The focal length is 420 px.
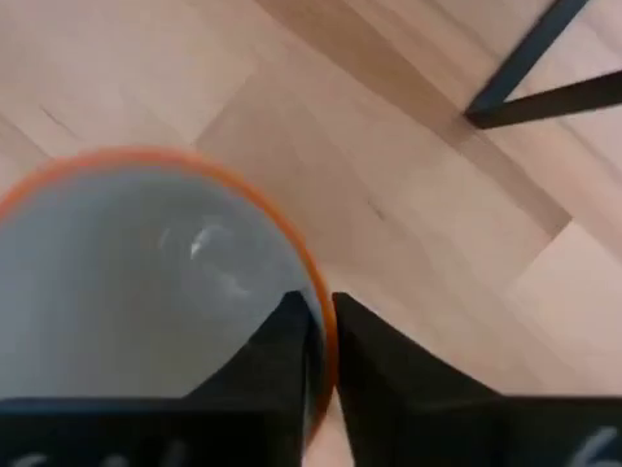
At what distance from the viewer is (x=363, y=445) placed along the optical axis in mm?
80

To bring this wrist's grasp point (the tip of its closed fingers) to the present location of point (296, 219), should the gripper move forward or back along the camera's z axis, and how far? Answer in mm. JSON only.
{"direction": "forward", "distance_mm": 82}

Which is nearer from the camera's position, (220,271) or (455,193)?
(220,271)

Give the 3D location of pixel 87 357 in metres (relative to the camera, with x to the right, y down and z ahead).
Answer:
(-0.069, 0.038, 0.124)

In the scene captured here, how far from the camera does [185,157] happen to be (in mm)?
187

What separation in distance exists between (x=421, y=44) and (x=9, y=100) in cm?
18.8

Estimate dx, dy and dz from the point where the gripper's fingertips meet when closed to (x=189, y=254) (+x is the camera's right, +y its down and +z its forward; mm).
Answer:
(-46, -12, 35)

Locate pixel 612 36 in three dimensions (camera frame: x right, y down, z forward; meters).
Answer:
(0.135, -0.088, 0.197)

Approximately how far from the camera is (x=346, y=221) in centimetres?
19.4

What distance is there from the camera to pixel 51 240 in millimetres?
112

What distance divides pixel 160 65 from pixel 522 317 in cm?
20.4

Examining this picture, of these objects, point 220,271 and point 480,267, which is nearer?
point 220,271

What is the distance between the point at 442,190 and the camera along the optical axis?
0.196 m

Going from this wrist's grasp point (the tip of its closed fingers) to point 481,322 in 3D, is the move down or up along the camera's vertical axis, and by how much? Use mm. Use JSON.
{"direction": "down", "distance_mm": 22}

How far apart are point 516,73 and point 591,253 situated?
0.090 m

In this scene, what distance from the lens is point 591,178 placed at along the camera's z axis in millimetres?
201

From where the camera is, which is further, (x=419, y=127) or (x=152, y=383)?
(x=419, y=127)

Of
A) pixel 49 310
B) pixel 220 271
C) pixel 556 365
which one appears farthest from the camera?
pixel 556 365

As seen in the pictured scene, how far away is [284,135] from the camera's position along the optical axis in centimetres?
18.9

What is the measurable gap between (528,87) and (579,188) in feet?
0.172

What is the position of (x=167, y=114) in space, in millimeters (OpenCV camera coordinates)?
(-65, -54, 185)

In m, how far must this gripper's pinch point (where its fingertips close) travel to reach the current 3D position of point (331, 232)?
0.087

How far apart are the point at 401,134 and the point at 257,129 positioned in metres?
0.065

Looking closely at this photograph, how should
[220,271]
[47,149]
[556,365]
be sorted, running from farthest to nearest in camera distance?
[556,365] → [47,149] → [220,271]

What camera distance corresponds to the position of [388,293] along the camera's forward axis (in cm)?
19.7

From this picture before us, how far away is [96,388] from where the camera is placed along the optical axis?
0.401 feet
